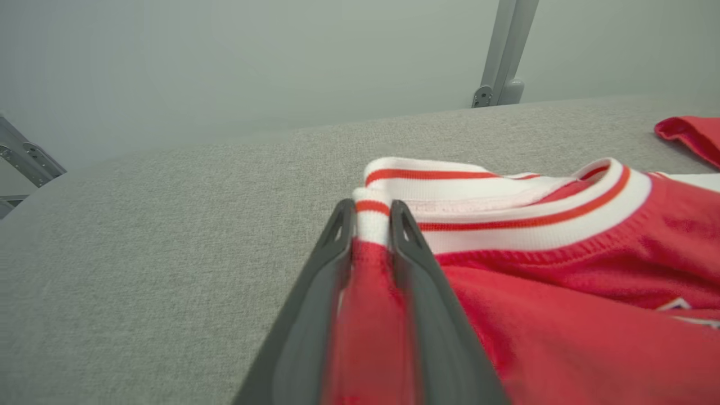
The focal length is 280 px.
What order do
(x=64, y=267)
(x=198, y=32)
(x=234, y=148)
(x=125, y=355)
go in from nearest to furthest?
1. (x=125, y=355)
2. (x=64, y=267)
3. (x=234, y=148)
4. (x=198, y=32)

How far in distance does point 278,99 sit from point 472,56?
1.237 ft

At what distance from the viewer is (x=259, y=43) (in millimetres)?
464

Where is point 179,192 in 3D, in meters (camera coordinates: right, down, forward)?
(-0.145, -0.002, 0.218)

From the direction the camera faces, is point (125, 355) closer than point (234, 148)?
Yes

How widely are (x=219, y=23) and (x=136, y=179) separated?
13.07 inches

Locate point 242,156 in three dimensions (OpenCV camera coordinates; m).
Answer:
(-0.107, -0.034, 0.250)

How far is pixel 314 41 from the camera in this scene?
468mm

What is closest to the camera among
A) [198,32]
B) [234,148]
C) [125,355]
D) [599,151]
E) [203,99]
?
[125,355]

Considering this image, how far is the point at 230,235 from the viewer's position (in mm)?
181

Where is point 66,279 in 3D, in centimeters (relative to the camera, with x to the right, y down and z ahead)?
(-19.5, 5.7, 17.2)

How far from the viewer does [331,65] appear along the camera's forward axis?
49.9 centimetres

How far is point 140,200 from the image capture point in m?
0.216

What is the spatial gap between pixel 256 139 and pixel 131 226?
13.0cm

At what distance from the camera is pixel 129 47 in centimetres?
45.0

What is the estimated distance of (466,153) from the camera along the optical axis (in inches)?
8.64

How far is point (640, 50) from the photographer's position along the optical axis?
50.6 centimetres

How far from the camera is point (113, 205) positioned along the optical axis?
8.55 inches

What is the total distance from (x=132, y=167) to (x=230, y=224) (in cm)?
15.6

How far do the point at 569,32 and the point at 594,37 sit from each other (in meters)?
0.056

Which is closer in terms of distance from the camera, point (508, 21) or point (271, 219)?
point (271, 219)

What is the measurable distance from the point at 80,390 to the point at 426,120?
309 mm

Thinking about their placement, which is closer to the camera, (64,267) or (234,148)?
(64,267)
